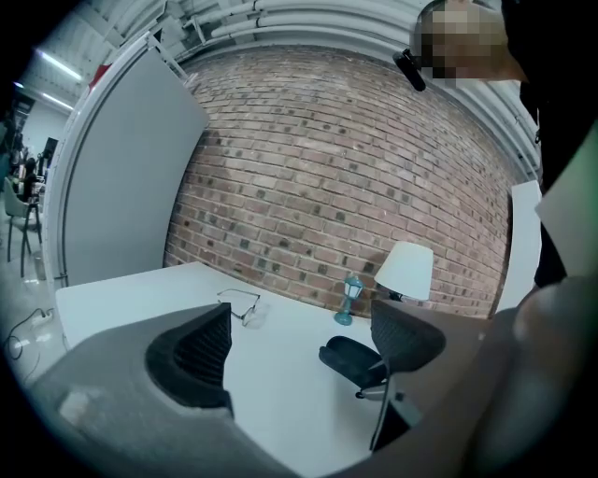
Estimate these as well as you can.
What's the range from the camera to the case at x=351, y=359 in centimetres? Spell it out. twenty-four centimetres
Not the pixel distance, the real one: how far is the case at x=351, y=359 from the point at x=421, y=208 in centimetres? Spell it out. sixty-eight centimetres
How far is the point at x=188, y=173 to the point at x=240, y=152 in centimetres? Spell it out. thirty-four centimetres
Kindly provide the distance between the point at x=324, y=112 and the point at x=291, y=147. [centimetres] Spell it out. twenty-seven centimetres
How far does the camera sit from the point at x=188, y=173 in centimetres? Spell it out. sixty-three centimetres
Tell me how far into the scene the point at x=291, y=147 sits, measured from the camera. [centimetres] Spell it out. fifty-nine centimetres
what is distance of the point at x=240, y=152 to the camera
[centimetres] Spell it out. sixty-one centimetres
